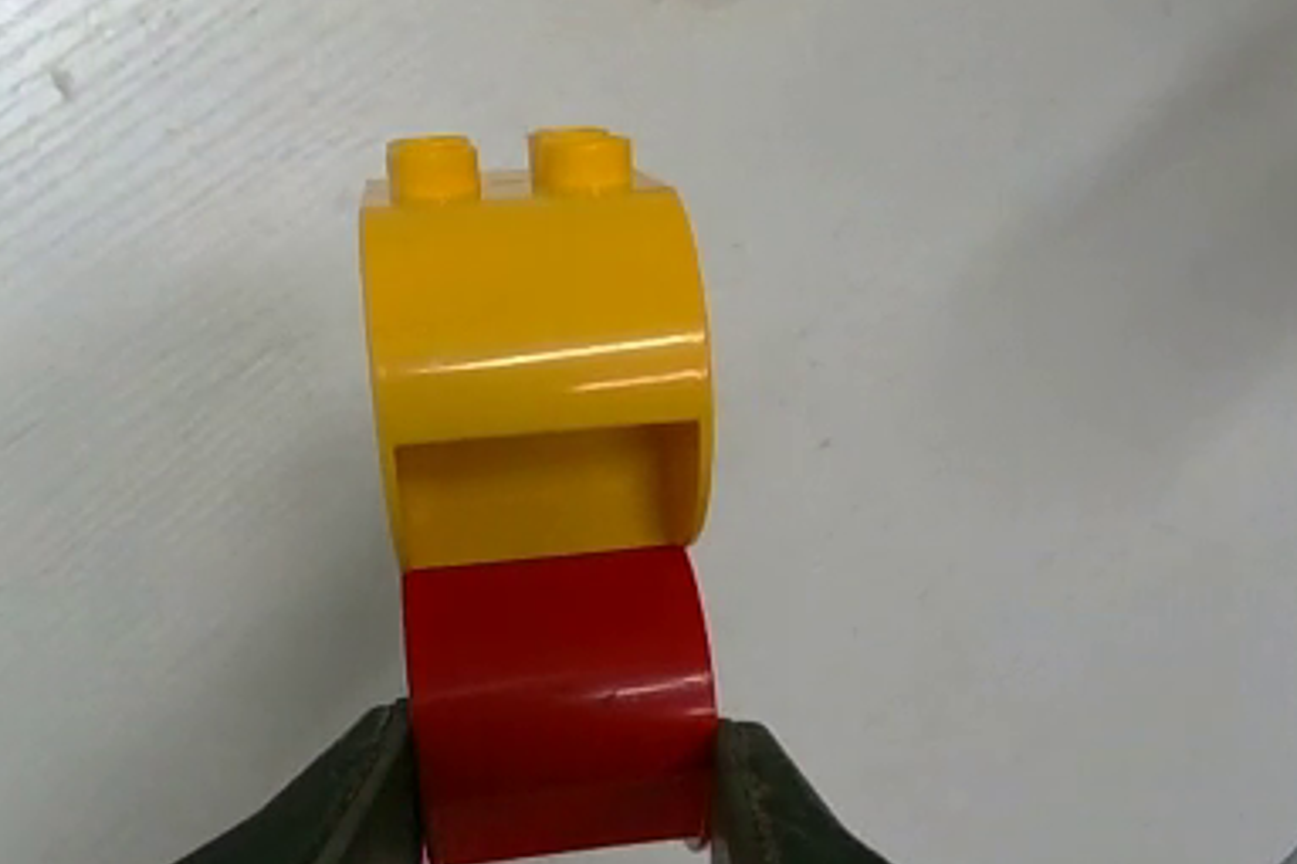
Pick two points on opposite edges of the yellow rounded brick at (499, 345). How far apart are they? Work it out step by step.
Real size ≈ 3.1 cm
Opposite edges: (372, 357), (706, 328)
Size in the image = sqrt((706 - 372)^2 + (357 - 328)^2) = 335 px
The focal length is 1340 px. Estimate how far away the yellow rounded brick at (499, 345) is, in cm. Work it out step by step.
Depth = focal length * real size / size in the image = 1340 * 3.1 / 335 = 12.4 cm
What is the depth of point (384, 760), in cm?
12.7
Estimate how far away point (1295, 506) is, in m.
0.370
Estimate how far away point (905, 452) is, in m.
0.322
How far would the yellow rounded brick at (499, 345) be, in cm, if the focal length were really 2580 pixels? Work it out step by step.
Depth = focal length * real size / size in the image = 2580 * 3.1 / 335 = 23.9 cm
